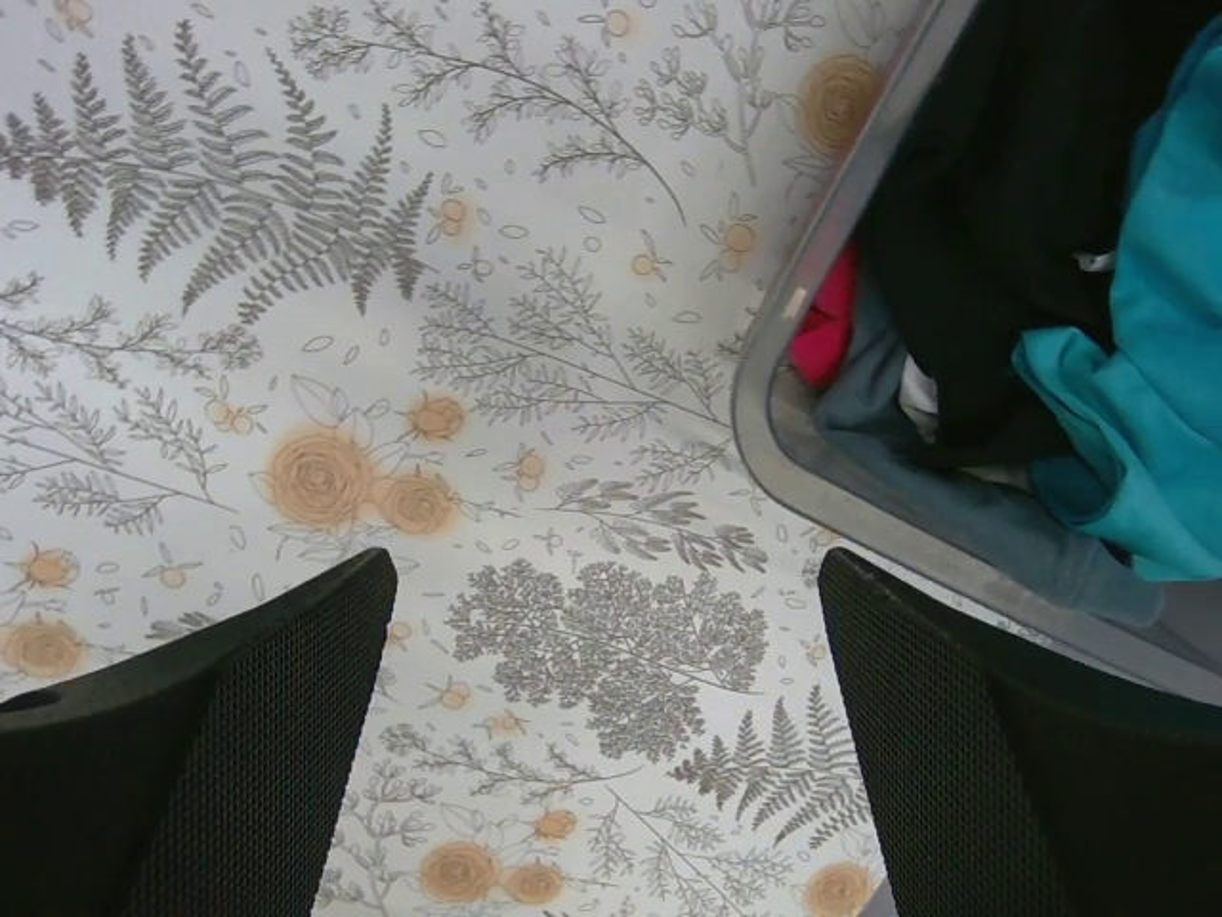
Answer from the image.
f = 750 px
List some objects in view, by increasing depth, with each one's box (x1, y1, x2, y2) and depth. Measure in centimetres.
- black cloth: [861, 0, 1222, 468], 21.6 cm
- gray plastic bin: [733, 0, 1222, 705], 25.2 cm
- turquoise cloth: [1014, 17, 1222, 581], 25.6 cm
- gray-blue cloth: [813, 279, 1163, 625], 26.7 cm
- red cloth: [790, 243, 857, 388], 30.8 cm

